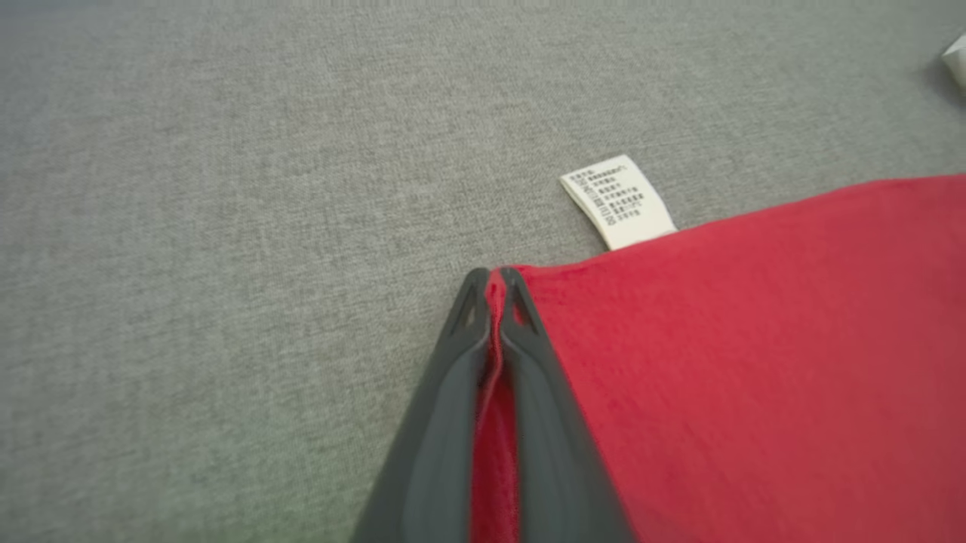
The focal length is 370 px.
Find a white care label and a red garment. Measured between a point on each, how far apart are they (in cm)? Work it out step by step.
White care label: at (619, 200), depth ≈ 11.1 cm
Red garment: at (755, 361), depth ≈ 9.6 cm
Gap in the image plane ≈ 5.5 cm
Depth gap = 11.1 - 9.6 = 1.5 cm
Straight-line distance = √(gap in the image plane² + depth gap²) = √(5.5² + 1.5²) = 5.7 cm
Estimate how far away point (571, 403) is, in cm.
6.7
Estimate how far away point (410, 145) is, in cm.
11.5
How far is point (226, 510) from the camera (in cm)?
7.5
